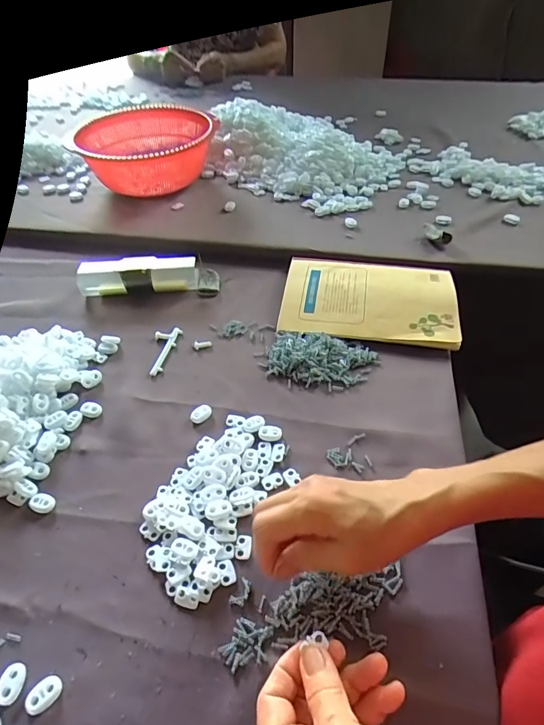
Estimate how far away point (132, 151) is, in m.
0.718
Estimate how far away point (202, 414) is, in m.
0.436
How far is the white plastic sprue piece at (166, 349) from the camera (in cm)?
50.8
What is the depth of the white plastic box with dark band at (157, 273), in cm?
57.7
